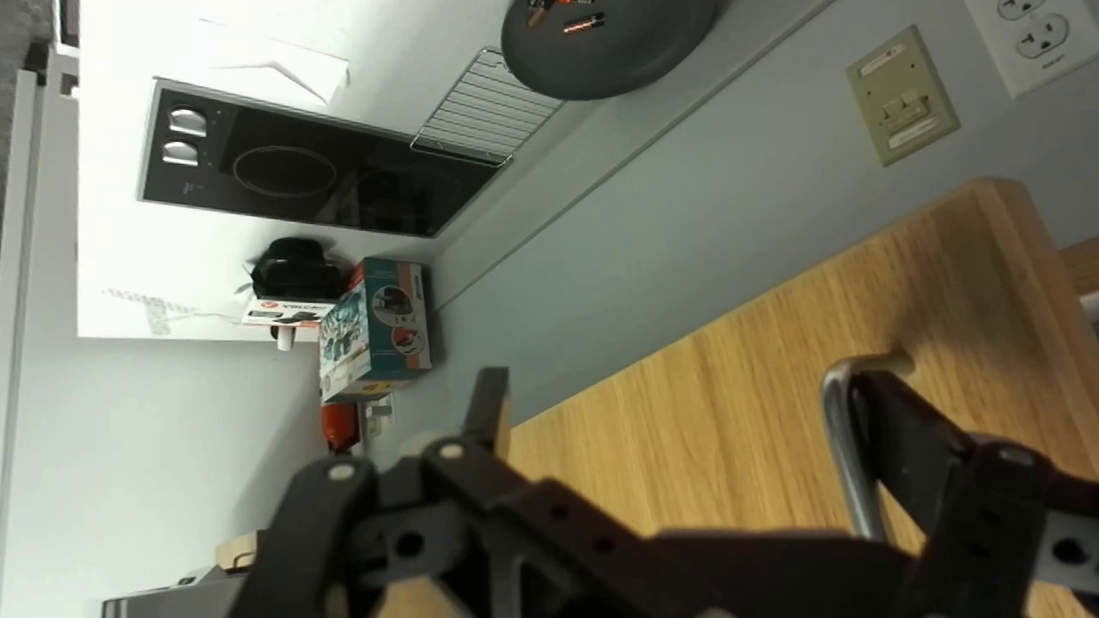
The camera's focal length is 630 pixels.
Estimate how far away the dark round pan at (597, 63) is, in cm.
79.2
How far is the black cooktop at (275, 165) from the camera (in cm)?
96.2
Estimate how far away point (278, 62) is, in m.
0.76
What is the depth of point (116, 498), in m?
1.44
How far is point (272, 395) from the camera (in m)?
1.67
